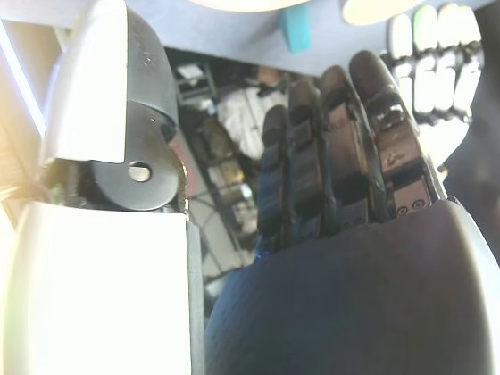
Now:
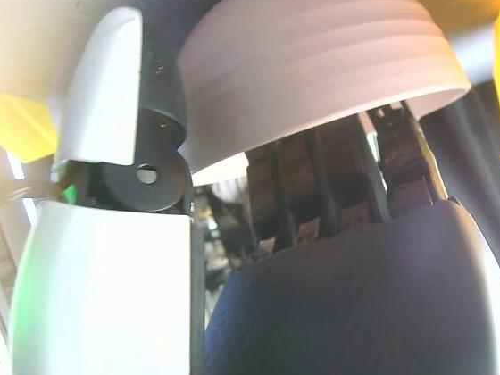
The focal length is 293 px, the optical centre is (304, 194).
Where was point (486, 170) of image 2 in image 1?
out of view
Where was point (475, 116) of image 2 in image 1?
out of view
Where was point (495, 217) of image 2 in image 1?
out of view
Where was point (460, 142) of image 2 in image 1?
out of view
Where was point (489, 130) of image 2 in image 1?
out of view
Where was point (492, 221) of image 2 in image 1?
out of view
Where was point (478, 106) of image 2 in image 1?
out of view
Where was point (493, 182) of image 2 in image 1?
out of view
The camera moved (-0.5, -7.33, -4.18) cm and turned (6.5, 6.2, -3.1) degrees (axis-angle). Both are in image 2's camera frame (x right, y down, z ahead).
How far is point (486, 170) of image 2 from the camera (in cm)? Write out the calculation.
Match in image 1: out of view, so can't triangulate
Depth by eye ~ 82.2 cm
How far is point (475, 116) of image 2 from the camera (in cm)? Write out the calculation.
Match in image 1: out of view, so can't triangulate
Depth by eye ~ 81.6 cm
